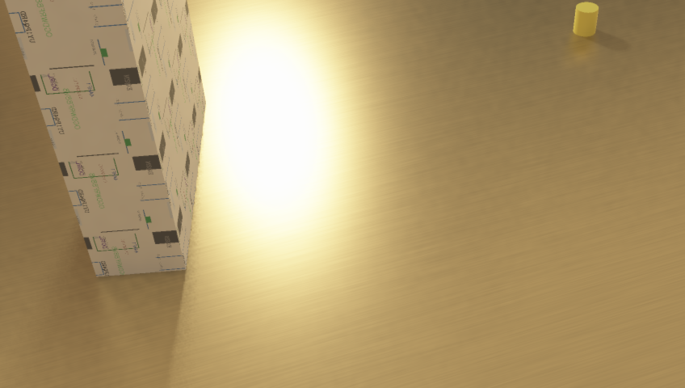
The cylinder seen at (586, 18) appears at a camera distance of 0.734 m.
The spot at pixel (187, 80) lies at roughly 0.617 m from the camera.
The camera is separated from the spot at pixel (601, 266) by 0.538 m.
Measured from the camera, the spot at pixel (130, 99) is 0.474 m away.
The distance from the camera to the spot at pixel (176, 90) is 0.572 m.
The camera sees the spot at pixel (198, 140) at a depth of 0.646 m.
